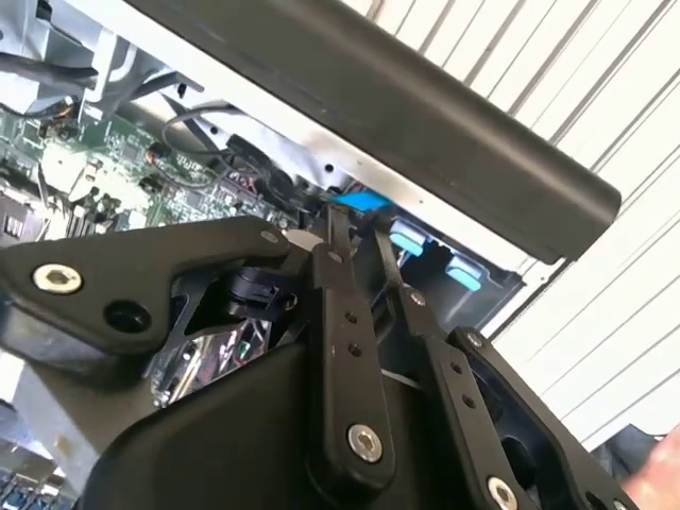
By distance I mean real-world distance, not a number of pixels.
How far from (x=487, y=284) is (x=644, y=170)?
0.687 ft

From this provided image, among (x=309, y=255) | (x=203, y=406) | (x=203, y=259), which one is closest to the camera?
(x=203, y=406)

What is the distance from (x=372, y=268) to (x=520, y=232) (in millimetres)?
65

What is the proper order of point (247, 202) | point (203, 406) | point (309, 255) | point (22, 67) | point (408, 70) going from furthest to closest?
1. point (247, 202)
2. point (22, 67)
3. point (408, 70)
4. point (309, 255)
5. point (203, 406)

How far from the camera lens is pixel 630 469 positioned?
66.7 centimetres

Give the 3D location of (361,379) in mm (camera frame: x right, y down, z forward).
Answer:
(4, 23, 77)

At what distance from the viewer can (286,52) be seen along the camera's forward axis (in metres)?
0.145

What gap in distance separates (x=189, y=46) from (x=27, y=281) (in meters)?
0.115

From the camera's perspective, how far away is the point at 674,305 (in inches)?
13.97

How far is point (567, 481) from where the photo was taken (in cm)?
8.0

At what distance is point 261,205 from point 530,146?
22.3 centimetres

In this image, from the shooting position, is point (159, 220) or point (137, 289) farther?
point (159, 220)

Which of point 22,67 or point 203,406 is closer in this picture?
point 203,406

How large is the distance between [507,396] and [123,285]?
3.49 inches

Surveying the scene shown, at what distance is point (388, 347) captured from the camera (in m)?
0.117

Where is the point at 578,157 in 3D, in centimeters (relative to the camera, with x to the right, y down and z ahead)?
(17.9, -7.1, 31.2)

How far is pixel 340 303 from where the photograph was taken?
0.321 feet

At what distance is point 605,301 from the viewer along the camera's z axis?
36.2 cm

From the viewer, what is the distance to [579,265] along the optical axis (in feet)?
1.151

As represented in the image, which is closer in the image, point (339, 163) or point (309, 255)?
point (309, 255)

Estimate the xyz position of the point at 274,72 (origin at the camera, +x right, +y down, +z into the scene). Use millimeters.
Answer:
(-23, -64, 149)

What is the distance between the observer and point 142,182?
33.7cm

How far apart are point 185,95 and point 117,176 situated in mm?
150
